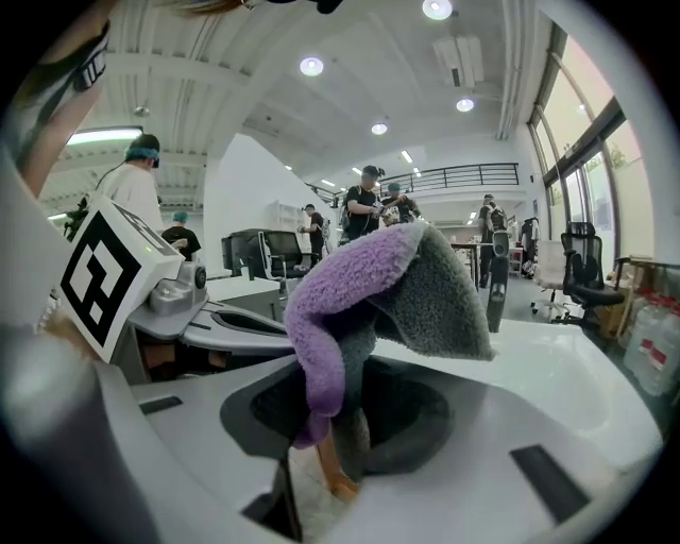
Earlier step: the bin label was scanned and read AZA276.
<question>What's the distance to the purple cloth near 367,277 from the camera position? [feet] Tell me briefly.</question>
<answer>Maybe 0.2 ft.</answer>
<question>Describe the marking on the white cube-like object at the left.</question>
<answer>It has a bold black-and-white square marker pattern, like a fiducial tag.</answer>
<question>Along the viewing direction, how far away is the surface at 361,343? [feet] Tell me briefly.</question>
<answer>About 0.3 ft.</answer>
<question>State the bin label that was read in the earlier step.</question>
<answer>AZA276</answer>
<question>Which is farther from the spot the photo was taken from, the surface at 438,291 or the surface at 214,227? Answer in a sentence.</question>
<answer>I think the surface at 214,227.</answer>
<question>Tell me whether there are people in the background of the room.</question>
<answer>Yes, several people are in the background.</answer>
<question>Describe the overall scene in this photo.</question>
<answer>A fisheye view shows a fuzzy two-toned cloth held up by the gripper in the foreground, above a glossy white surface. Behind it is a bright, high-ceilinged workspace with several people, office chairs, ceiling lights and tall windows along the right side.</answer>
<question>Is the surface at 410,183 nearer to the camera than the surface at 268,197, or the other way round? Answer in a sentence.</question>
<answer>The surface at 268,197 is the nearer one.</answer>
